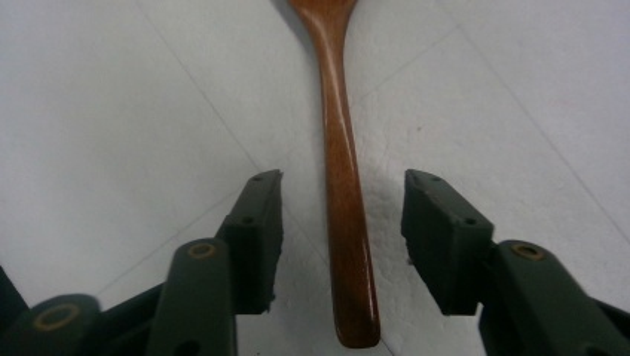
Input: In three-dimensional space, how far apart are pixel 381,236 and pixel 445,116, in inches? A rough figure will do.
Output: 2
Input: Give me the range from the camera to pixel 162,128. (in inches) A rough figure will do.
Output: 5
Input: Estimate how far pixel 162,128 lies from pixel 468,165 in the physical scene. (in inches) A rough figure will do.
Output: 5
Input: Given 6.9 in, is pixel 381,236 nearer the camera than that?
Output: yes
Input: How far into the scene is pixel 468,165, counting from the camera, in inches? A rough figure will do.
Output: 5
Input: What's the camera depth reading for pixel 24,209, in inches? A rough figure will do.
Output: 5
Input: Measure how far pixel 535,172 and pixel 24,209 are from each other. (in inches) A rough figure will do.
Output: 8
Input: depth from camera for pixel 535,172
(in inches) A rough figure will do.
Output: 5
